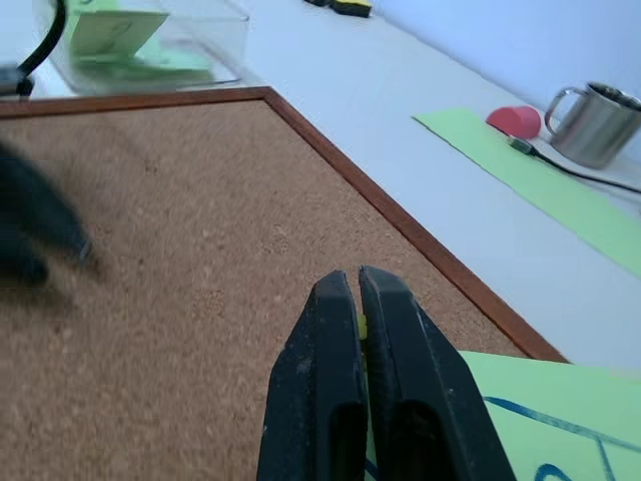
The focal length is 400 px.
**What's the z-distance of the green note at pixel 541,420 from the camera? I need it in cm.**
11.5 centimeters

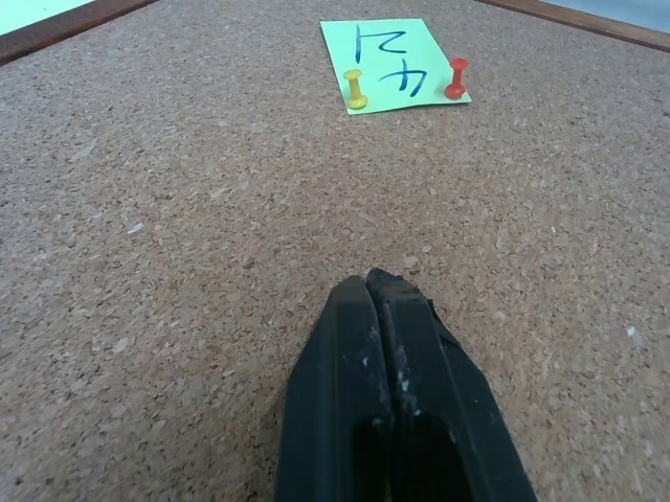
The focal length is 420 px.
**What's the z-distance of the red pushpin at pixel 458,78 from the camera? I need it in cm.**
16.0 centimeters

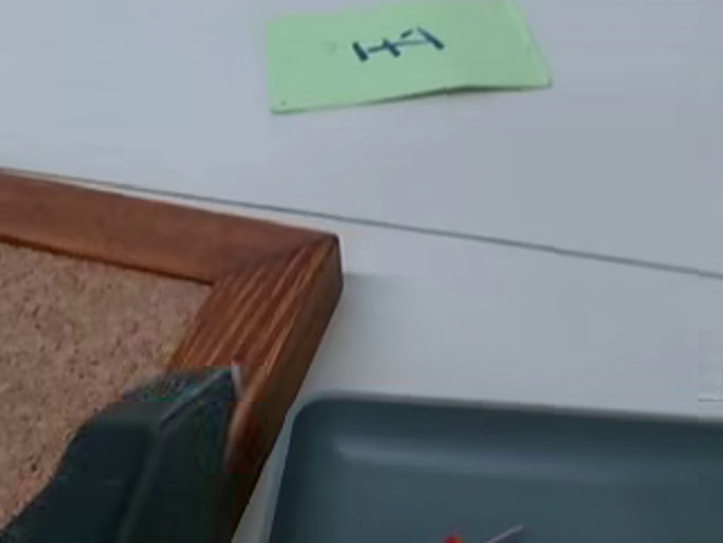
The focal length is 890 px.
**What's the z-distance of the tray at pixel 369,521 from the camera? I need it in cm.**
14.3 centimeters

